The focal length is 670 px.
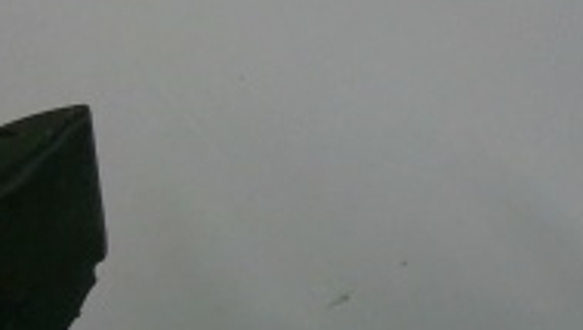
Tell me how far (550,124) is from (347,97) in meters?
0.063

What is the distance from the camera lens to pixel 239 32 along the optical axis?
215 mm

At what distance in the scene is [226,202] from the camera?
0.591 feet

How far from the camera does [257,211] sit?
179 millimetres

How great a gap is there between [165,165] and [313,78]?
0.171ft

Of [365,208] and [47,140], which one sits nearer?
[47,140]

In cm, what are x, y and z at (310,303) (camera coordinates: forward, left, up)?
(16.5, -0.5, -3.3)

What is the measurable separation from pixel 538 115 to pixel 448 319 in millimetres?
75

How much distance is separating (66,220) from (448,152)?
0.131 meters

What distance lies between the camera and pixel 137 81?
202 millimetres

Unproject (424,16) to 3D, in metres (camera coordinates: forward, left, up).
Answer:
(0.224, -0.046, 0.051)

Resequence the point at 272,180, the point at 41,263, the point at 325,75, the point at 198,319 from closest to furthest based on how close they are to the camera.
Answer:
the point at 41,263
the point at 198,319
the point at 272,180
the point at 325,75

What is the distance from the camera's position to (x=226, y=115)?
0.196 meters

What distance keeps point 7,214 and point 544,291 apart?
5.38 inches

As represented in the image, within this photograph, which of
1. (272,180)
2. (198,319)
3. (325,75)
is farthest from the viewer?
(325,75)

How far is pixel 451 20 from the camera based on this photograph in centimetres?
22.4

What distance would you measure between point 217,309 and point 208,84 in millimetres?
70

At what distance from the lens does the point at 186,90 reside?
7.90 inches

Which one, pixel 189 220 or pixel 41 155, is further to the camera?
pixel 189 220

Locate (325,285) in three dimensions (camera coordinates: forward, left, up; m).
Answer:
(0.168, -0.009, -0.029)

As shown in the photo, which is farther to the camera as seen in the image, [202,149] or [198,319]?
[202,149]

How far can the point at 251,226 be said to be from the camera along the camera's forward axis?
6.94 inches

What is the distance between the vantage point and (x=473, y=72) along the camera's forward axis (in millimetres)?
210
